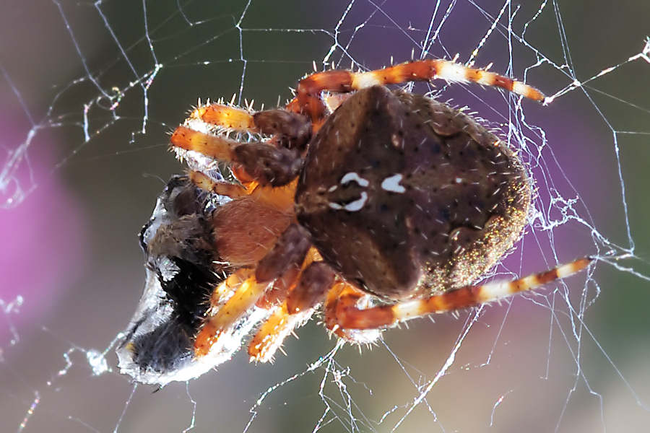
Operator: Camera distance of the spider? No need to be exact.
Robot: about 3 centimeters
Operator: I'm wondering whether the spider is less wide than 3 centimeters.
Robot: yes
